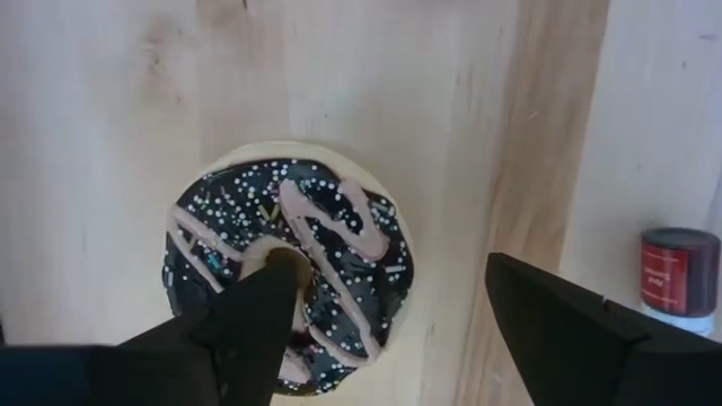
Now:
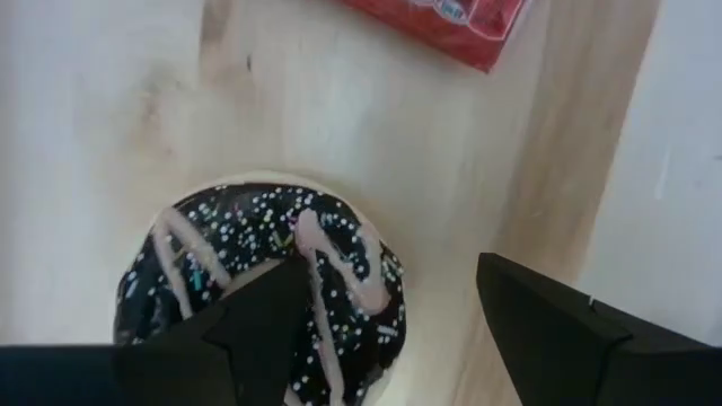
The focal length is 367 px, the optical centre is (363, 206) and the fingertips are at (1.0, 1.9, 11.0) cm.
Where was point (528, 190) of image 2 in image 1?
[522, 94]
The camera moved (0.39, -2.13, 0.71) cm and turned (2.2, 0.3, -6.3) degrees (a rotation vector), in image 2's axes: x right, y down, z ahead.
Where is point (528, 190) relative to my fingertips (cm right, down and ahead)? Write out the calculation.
Same point in image 1: (522, 94)
Lens distortion: small
With the camera's turn undone = (522, 94) rotated by (-2.2, -0.3, 6.3) degrees = (529, 127)
Shift in y = 127 - 190 = -63 px
Pixels from centre = 127 - 206 = -79 px
Depth = (focal length * move down - pixels from centre * move ahead) / shift = (367 * (-2.13) - (-79) * 0.71) / (-63) = (-781.71 - (-56.09)) / (-63) = -725.62 / (-63) = 11.5 cm
Right of the camera = (x - centre x) * depth / focal length = (528 - 363) * 11.5 / 367 = 5.2 cm
Down from the camera = (y - centre y) * depth / focal length = (190 - 206) * 11.5 / 367 = -0.5 cm
From the fingertips = (right, down, depth) - fingertips = (5.2, -0.5, 11.5) - (1.0, 1.9, 11.0) = (4.2, -2.4, 0.5) cm
If I closed now, would that point be between the fingertips? no
